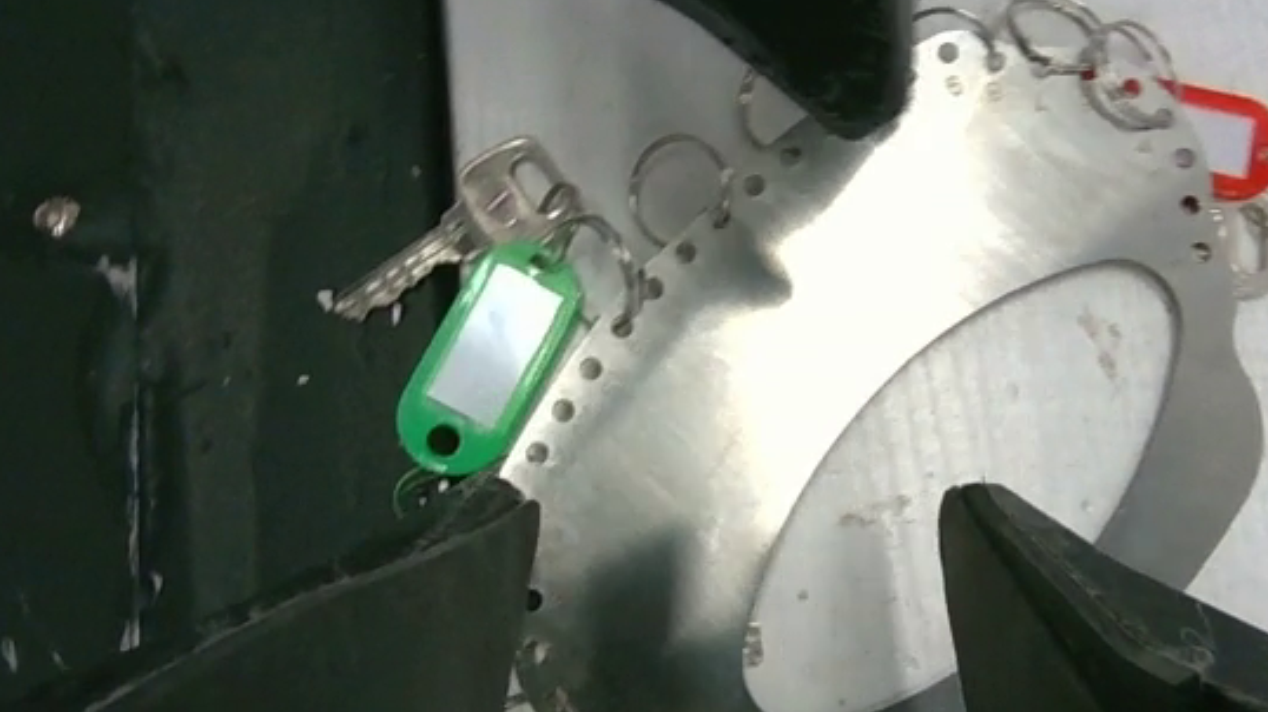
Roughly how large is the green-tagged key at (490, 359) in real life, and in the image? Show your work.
Real size ≈ 4.9 cm
Opposite edges: (432, 469), (549, 251)
Size in the image = √((549 - 432)² + (469 - 251)²) = 247 px
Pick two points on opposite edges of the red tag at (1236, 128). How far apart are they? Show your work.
Real size ≈ 2.3 cm
Opposite edges: (1223, 92), (1260, 191)
Size in the image = √((1260 - 1223)² + (191 - 92)²) = 106 px
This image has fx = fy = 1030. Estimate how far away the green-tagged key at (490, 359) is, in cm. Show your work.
Depth = focal length · real size / size in the image = 1030 · 4.9 / 247 = 20.4 cm
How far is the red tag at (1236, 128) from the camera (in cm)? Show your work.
Depth = focal length · real size / size in the image = 1030 · 2.3 / 106 = 22.3 cm
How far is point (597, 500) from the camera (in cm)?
20.1
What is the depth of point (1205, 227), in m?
0.21
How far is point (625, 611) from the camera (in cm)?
19.7
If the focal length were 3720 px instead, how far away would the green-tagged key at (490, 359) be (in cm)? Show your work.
Depth = focal length · real size / size in the image = 3720 · 4.9 / 247 = 73.8 cm
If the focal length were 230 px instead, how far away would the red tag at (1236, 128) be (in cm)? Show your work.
Depth = focal length · real size / size in the image = 230 · 2.3 / 106 = 5.0 cm
